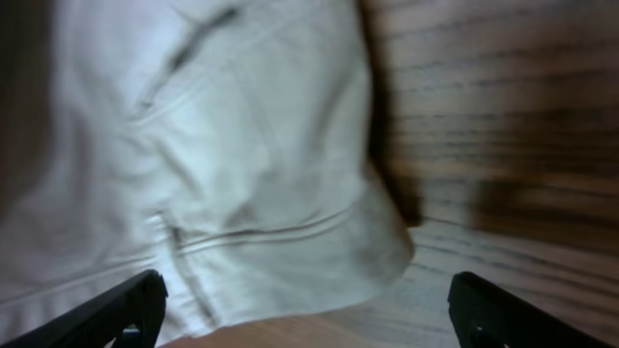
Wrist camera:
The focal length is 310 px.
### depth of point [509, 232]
approximately 10.4 cm

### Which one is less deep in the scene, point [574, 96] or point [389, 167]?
point [574, 96]

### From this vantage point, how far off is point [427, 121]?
approximately 10.4 cm

